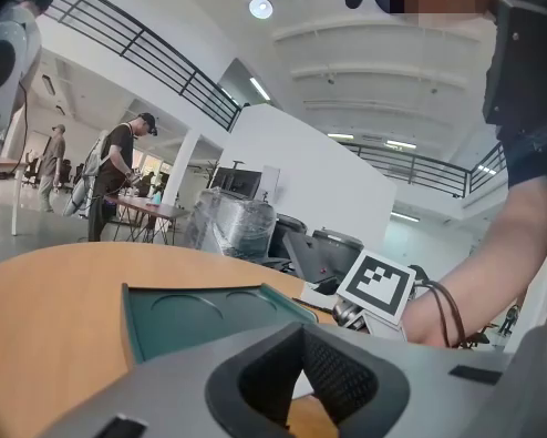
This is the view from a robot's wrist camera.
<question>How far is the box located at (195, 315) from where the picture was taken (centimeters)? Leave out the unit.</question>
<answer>22.2</answer>
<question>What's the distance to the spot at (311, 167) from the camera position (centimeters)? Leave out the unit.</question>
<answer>349.1</answer>
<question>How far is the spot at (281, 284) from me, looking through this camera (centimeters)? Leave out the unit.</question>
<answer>70.0</answer>
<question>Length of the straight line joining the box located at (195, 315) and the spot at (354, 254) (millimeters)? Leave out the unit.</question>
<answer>2006</answer>
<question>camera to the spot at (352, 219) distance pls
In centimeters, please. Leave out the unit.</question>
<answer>285.5</answer>
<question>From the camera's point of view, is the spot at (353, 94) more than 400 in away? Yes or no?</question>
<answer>no</answer>
